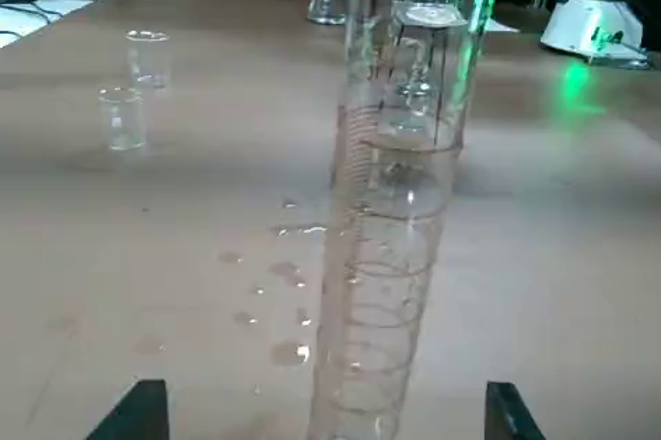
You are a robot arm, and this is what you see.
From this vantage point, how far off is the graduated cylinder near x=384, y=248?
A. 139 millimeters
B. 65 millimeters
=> A.
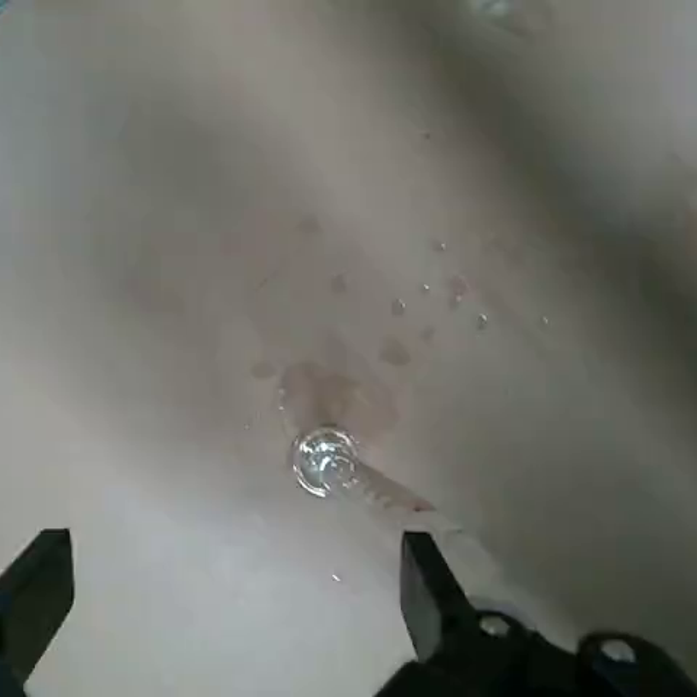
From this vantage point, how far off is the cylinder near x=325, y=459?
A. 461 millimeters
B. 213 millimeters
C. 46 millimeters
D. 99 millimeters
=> A.
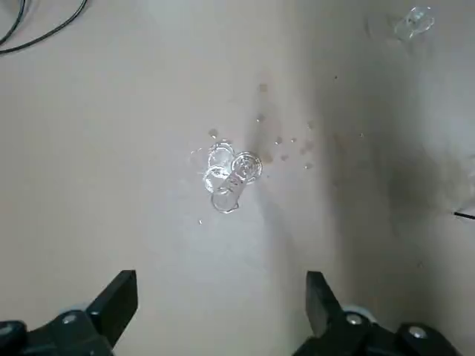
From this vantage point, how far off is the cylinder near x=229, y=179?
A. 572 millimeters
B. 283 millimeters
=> A.
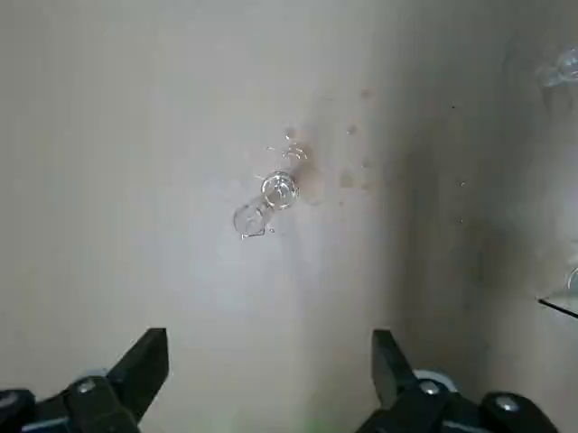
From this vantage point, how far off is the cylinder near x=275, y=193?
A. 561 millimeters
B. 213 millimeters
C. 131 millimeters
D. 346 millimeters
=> A.
